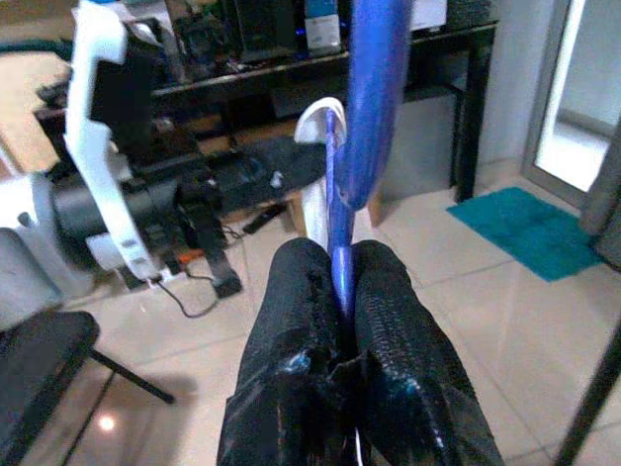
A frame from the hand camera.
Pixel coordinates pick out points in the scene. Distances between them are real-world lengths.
> Can you estimate how far pixel <521, 409> is from pixel <411, 293>? No need to be exact.
105 cm
> Find the depth of pixel <521, 409>. No need to be exact.
93 cm
> please estimate depth for pixel <539, 283>
No need to be exact.
112 cm
